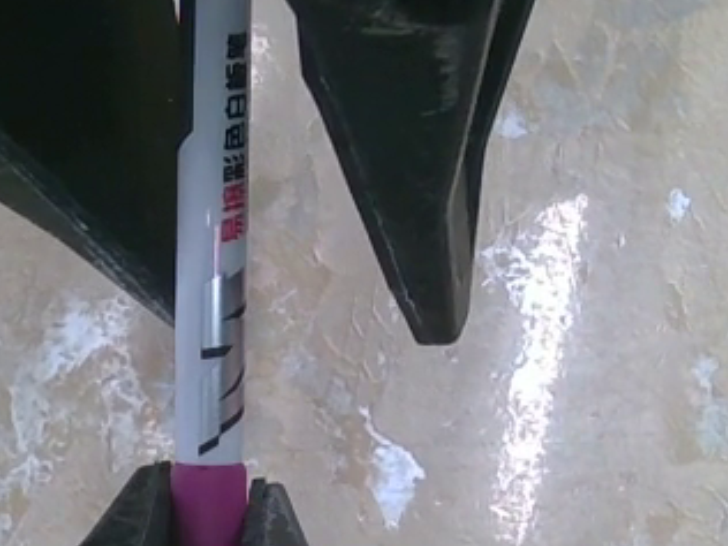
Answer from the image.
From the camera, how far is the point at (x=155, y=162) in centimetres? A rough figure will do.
13 centimetres.
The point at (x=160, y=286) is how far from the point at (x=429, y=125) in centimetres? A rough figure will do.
6 centimetres.
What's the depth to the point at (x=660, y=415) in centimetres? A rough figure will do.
27 centimetres.
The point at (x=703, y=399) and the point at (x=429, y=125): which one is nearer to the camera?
The point at (x=429, y=125).
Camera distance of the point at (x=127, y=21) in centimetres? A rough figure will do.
13 centimetres.
